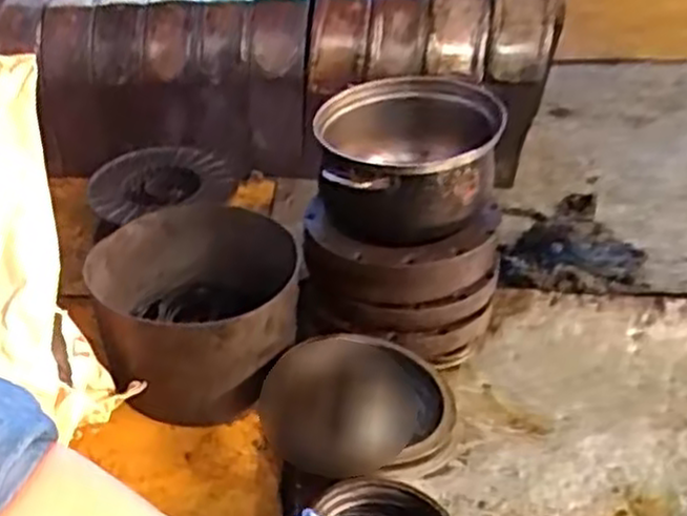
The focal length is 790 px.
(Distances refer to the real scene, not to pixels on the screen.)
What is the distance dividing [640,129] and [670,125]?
2.63 inches

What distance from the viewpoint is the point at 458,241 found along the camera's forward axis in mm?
1005

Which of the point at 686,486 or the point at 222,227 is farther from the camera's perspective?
the point at 222,227

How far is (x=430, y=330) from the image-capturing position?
100.7 centimetres

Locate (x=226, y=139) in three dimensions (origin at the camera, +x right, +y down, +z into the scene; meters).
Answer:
(-0.200, -0.195, 1.358)

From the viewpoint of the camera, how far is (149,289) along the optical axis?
1060 mm

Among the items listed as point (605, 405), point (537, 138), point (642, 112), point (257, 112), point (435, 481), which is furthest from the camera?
point (642, 112)

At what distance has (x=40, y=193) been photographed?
0.881 metres

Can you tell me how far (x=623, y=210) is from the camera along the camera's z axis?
1433 millimetres

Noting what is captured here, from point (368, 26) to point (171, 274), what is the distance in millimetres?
552

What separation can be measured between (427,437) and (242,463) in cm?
21.0

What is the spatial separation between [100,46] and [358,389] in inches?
31.22

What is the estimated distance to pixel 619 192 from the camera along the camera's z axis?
4.925 feet

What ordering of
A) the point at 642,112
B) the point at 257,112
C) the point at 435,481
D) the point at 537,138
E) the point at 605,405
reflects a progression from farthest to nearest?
1. the point at 642,112
2. the point at 537,138
3. the point at 257,112
4. the point at 605,405
5. the point at 435,481

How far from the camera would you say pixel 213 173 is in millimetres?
1235

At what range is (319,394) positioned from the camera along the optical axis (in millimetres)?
936

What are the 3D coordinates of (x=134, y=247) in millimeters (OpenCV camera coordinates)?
(-278, -16, 1046)

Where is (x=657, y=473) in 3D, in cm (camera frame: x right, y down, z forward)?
(34.8, 24.9, 96.6)

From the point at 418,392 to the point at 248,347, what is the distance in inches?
8.18

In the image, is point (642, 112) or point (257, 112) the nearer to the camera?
point (257, 112)

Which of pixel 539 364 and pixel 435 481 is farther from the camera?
pixel 539 364

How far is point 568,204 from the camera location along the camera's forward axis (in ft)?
4.525

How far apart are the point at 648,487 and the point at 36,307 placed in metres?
0.703
